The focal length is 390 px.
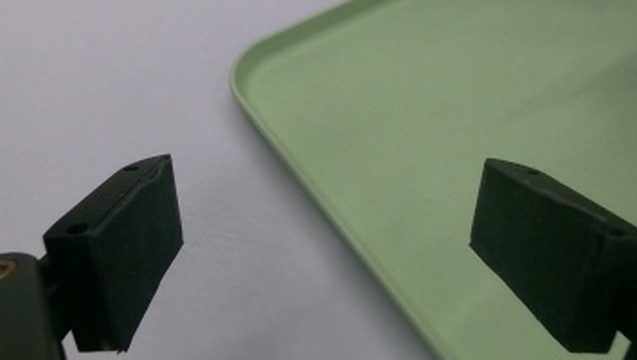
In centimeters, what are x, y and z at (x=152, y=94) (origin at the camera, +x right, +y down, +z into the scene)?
(-9.6, -4.9, 22.3)

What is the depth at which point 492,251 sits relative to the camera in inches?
3.99

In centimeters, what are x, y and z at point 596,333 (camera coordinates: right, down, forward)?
(5.4, 3.0, 7.7)

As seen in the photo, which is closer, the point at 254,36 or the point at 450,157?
the point at 450,157

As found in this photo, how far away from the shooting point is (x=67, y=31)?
257mm

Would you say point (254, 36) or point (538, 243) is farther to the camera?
point (254, 36)

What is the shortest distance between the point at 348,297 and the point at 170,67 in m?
0.173

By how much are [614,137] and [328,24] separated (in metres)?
0.165

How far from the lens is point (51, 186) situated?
0.189 meters

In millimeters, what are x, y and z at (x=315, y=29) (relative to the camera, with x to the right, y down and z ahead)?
(-2, -92, 241)

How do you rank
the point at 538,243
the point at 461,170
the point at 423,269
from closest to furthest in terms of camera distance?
the point at 538,243 < the point at 423,269 < the point at 461,170

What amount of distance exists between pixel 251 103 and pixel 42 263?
0.506ft

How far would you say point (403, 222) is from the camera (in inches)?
6.85

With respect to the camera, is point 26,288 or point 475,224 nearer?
point 26,288

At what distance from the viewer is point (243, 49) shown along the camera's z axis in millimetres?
222

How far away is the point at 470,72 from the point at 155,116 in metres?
0.178

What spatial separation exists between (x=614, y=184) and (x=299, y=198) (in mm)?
144

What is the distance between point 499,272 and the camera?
9.9cm

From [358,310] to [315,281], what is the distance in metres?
0.021

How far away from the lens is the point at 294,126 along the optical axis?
20.5cm

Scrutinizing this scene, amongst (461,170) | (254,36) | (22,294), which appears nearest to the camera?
(22,294)

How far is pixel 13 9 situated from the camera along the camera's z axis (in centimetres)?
27.2

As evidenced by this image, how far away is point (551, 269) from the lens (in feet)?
0.271
